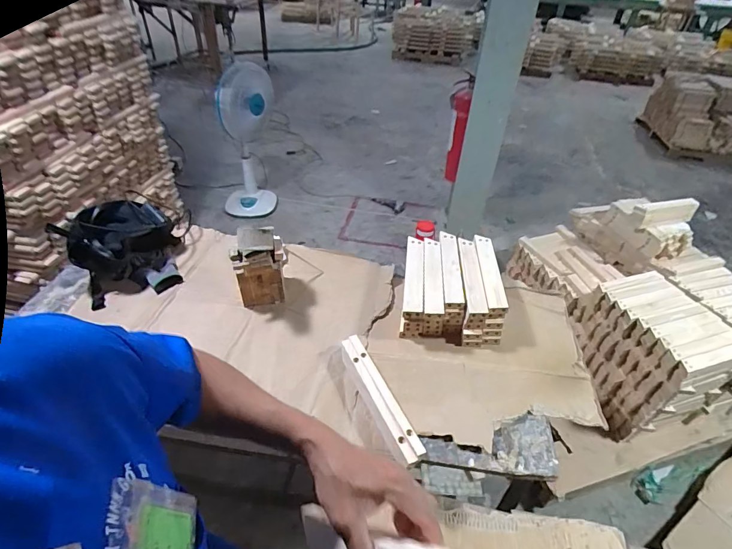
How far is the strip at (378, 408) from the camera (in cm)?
82.0
